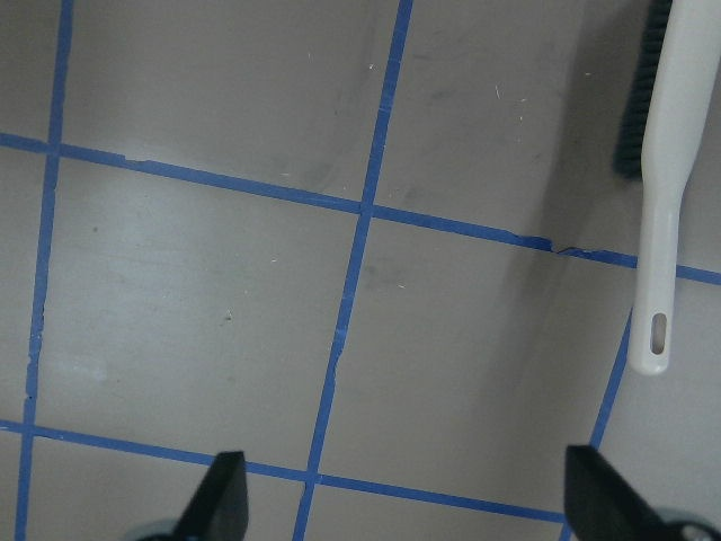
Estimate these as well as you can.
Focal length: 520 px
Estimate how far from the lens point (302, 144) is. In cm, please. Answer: About 40.3 cm from the camera.
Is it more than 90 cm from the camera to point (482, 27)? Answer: no
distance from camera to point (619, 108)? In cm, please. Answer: About 40.2 cm from the camera.
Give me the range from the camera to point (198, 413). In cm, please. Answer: I'd say 44.6 cm.
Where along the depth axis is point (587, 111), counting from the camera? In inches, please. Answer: About 15.8 in.
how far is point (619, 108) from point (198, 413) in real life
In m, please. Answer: I'd say 0.420 m.
